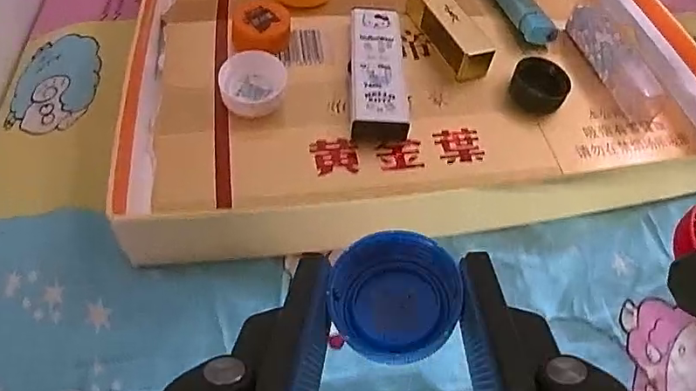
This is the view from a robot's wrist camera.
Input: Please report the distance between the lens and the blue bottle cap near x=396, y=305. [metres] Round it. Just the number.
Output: 0.12
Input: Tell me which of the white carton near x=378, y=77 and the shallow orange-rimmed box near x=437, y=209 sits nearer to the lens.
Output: shallow orange-rimmed box
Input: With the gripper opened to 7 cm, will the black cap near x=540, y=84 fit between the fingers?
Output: yes
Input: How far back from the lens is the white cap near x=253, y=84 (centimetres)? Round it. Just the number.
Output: 23
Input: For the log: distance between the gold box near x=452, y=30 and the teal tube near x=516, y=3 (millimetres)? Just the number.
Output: 61
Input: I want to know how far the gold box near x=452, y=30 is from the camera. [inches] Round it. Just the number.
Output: 10
